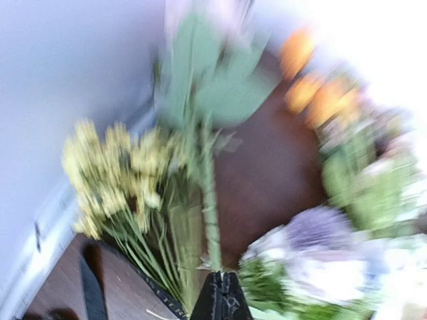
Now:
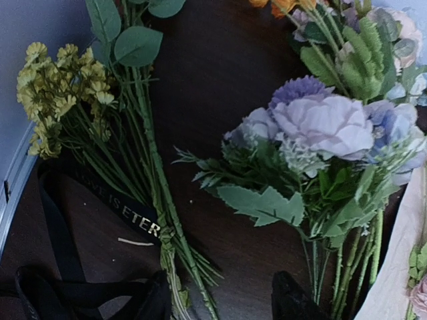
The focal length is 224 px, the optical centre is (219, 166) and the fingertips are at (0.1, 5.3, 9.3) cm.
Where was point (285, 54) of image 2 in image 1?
[311, 166]
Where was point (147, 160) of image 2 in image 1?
[182, 261]
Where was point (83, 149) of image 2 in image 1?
[126, 241]
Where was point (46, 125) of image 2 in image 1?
[93, 209]
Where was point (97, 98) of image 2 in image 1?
[144, 196]
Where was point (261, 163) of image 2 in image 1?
[271, 280]
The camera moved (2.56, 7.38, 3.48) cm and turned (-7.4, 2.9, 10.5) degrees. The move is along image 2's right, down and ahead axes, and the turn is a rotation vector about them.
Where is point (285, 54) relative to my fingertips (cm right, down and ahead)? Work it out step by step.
In image 1: (311, 166)
Lens distortion: too large to triangulate
Depth ≈ 23.4 cm
Right of the camera ≈ 7.9 cm
Down from the camera ≈ -13.3 cm
Offset = (right, down, depth) - fingertips = (7.9, -13.3, 23.4) - (0.1, 5.3, 9.3) = (7.8, -18.6, 14.1) cm
If I closed now, would that point be between the fingertips? no
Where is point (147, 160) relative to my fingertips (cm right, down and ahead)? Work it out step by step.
In image 1: (182, 261)
Lens distortion: too large to triangulate
Depth ≈ 17.1 cm
Right of the camera ≈ -5.7 cm
Down from the camera ≈ -0.5 cm
Offset = (right, down, depth) - fingertips = (-5.7, -0.5, 17.1) - (0.1, 5.3, 9.3) = (-5.8, -5.8, 7.8) cm
If I closed now, would that point be between the fingertips? no
